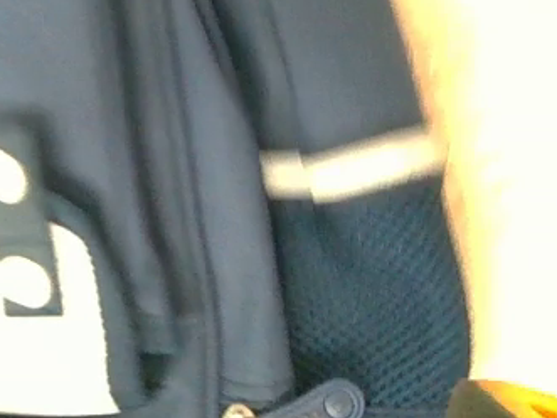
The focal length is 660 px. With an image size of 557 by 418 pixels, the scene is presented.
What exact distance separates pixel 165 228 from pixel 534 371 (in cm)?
12.1

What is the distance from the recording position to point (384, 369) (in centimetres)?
19.7

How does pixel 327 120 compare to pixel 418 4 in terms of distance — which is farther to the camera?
pixel 418 4

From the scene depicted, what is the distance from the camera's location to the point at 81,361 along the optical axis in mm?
191

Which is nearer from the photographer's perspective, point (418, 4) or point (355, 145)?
point (355, 145)

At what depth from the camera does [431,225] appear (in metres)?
0.188

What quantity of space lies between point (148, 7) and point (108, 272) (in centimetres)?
7.8

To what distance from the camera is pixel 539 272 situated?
218 millimetres

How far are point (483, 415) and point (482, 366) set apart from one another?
0.141 m

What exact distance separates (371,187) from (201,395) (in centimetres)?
7.8

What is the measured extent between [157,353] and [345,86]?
93 mm

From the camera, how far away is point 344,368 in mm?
199

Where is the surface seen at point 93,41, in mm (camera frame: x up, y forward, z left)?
(48, 184, 53)

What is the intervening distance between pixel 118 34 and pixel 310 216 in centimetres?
7.7

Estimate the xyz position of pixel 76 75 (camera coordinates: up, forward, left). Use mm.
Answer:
(39, 184, 58)

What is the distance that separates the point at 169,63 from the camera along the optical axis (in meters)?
0.189

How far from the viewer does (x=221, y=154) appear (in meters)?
0.191

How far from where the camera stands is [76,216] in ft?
0.606

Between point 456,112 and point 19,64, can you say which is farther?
point 456,112

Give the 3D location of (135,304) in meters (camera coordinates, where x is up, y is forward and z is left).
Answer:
(-0.028, 0.192, 0.042)

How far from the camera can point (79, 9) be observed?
0.599 feet
